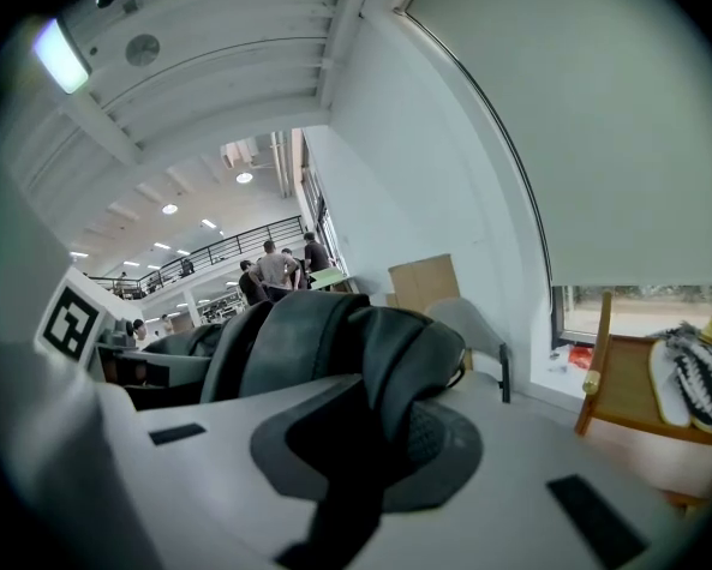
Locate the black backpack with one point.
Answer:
(309, 340)

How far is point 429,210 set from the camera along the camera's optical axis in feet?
2.77

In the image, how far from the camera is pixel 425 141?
2.202 feet

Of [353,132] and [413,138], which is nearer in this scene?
[413,138]

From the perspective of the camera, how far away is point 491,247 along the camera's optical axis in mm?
587

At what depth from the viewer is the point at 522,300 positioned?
51.1 cm

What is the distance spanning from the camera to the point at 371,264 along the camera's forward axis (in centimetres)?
180.9

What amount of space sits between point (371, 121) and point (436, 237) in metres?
0.89

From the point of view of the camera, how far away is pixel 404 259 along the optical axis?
4.011 ft

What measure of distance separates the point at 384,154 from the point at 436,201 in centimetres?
51.1

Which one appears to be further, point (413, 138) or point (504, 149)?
point (413, 138)

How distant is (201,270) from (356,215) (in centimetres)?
632.1

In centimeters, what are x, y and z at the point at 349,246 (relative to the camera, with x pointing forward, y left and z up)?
(229.5, 7.9, 49.3)

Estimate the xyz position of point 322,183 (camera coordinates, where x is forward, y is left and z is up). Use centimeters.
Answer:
(250.3, 51.8, 152.9)

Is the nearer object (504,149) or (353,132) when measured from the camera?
(504,149)

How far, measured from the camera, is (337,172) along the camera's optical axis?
179.4cm

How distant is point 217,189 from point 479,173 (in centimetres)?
721.5

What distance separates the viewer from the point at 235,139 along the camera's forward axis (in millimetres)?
1269
